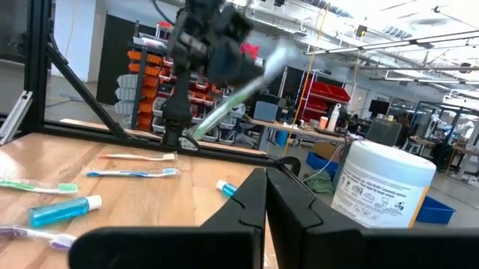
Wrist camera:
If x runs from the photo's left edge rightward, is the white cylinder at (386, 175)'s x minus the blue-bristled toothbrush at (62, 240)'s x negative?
no
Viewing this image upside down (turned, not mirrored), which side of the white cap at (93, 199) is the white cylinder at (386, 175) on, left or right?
left
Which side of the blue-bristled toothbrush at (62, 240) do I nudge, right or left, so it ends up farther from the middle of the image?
right
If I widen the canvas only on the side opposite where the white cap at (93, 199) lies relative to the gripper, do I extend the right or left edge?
right
